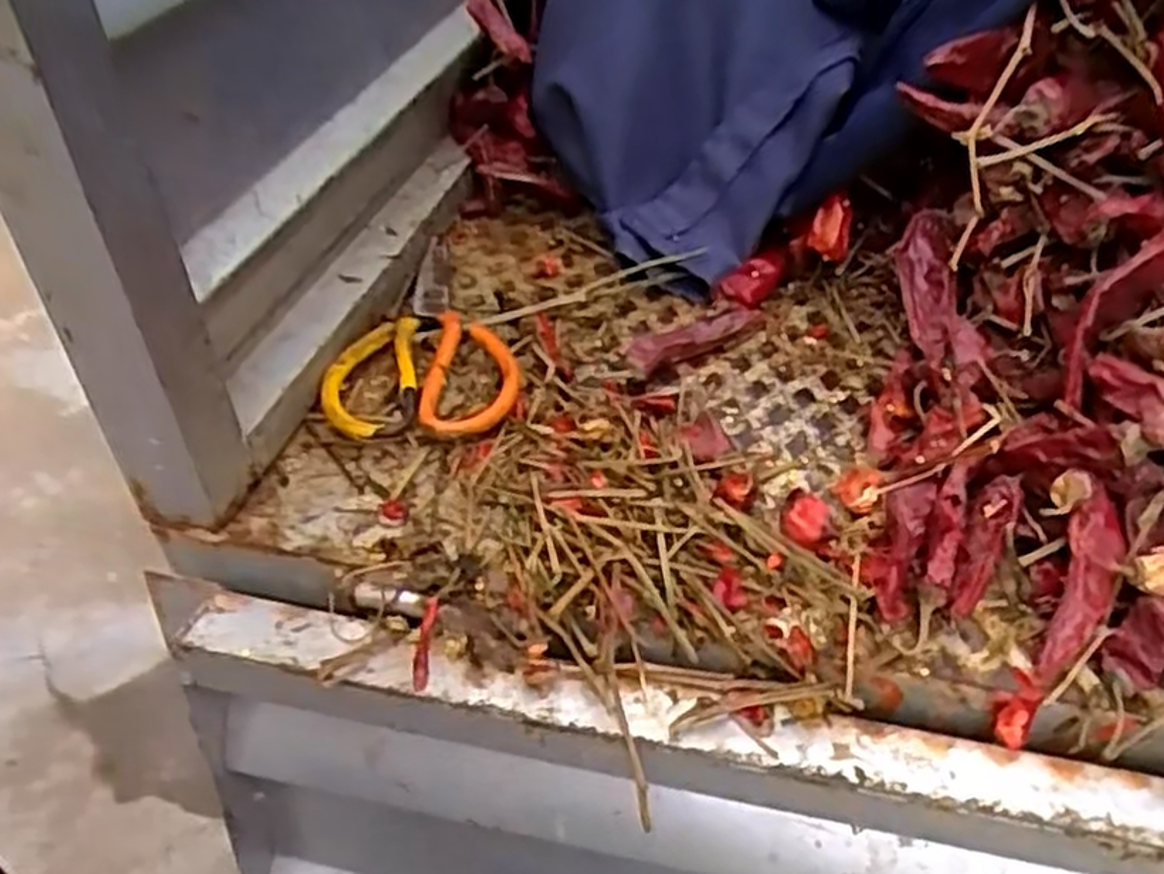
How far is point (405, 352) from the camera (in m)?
0.568
